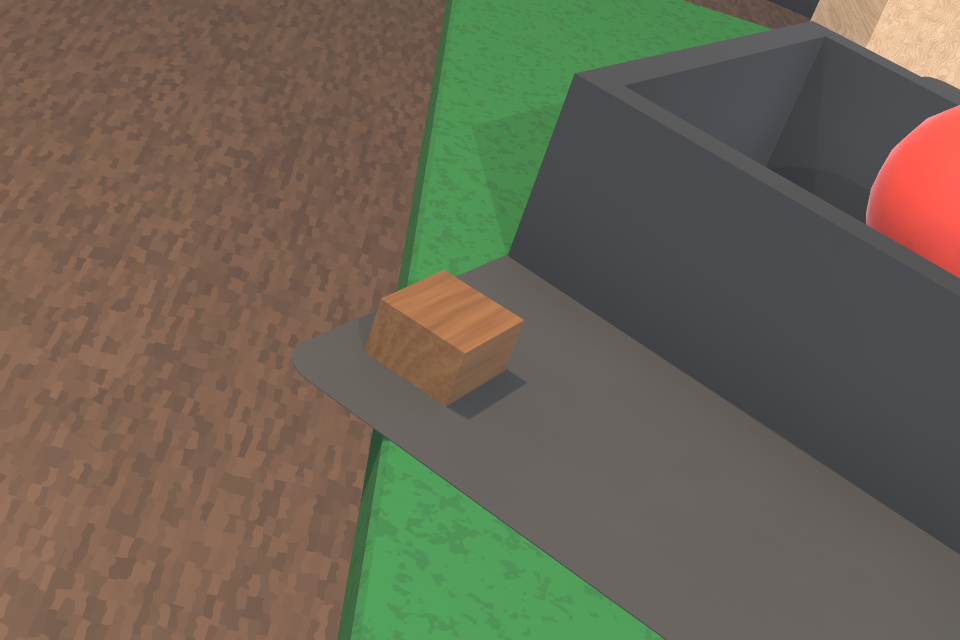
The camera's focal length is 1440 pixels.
Please verify whether the lens is less than 48 in from the spot at pixel (312, 325).
no
Which sits closer to the camera, the spot at pixel (222, 82) or the spot at pixel (402, 601), in this frame? Reply in plain English.
Checking the spot at pixel (222, 82) against the spot at pixel (402, 601), the one with less depth is the spot at pixel (402, 601).
Give the depth of the block near (443, 336) relative to the camera. [inches] Reply in plain English.
The distance from the camera to the block near (443, 336) is 17.0 in.
Estimate the distance from the camera to the spot at pixel (546, 188). [inches] Reply in plain English.
The camera is separated from the spot at pixel (546, 188) by 20.3 in.
is the camera less than 80 in away from the spot at pixel (224, 261)
yes
how far away is the spot at pixel (55, 36) from the camera in this shot
[inches] Reply in plain English.
The camera depth at the spot at pixel (55, 36) is 80.8 in.
